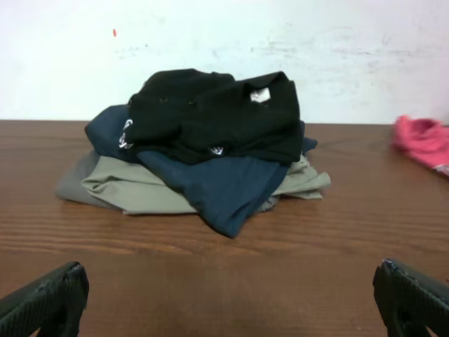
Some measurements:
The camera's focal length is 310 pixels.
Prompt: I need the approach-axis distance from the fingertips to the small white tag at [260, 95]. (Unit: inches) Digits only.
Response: 14.0

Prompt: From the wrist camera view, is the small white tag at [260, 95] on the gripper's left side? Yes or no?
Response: no

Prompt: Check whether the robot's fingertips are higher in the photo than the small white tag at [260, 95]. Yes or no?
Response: no

